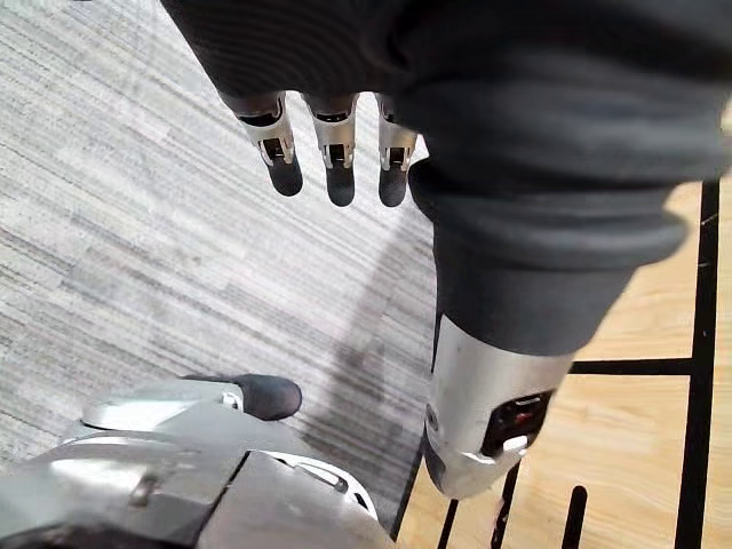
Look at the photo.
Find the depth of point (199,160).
Depth: 607 millimeters.
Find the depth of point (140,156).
Depth: 574 millimeters.
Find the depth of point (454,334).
Depth: 86 millimeters.
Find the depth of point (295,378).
Depth: 591 millimeters.
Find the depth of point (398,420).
Depth: 639 millimeters.
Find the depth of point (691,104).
Depth: 49 millimeters.
